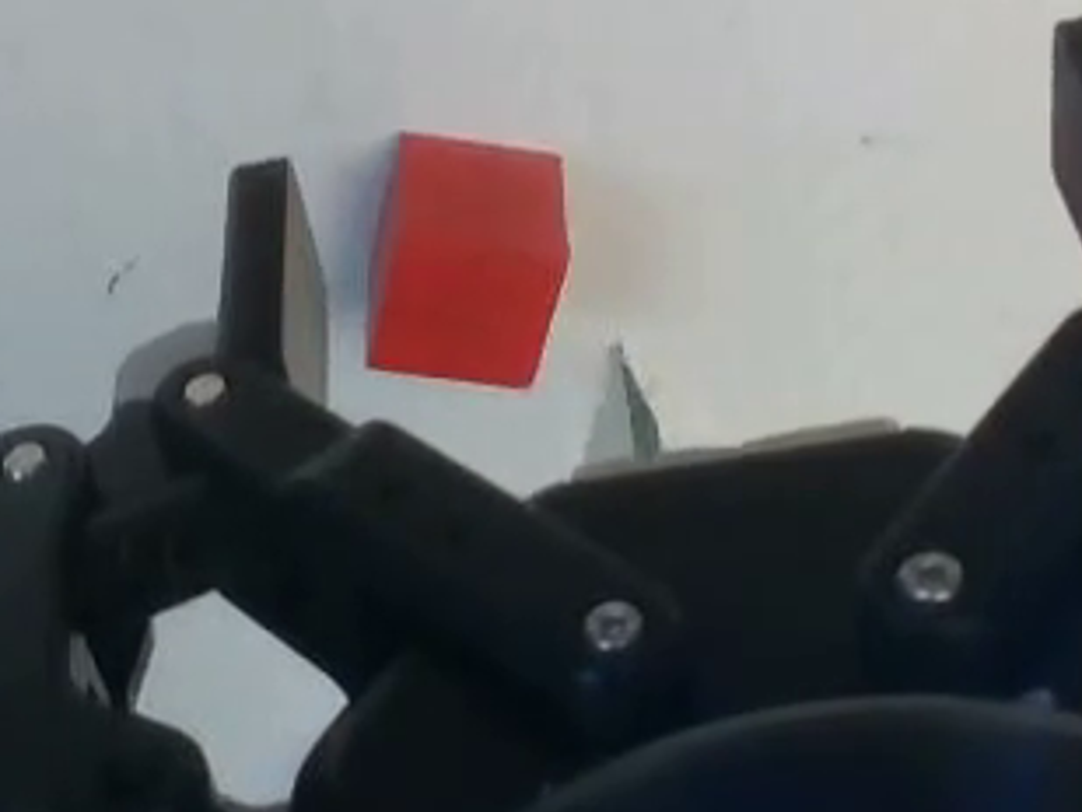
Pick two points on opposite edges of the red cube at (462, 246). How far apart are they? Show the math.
Actual size ≈ 6.8 cm
Edge pixels: (446, 378), (476, 142)
Size in the image = √((476 - 446)² + (378 - 142)²) = 238 px
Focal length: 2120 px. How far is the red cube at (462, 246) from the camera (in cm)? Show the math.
Distance = focal length · actual size / size in the image = 2120 · 6.8 / 238 = 60.6 cm
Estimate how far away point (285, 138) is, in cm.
61.3
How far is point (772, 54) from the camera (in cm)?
59.3
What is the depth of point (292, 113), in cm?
60.7
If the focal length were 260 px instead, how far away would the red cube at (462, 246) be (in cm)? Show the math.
Distance = focal length · actual size / size in the image = 260 · 6.8 / 238 = 7.4 cm
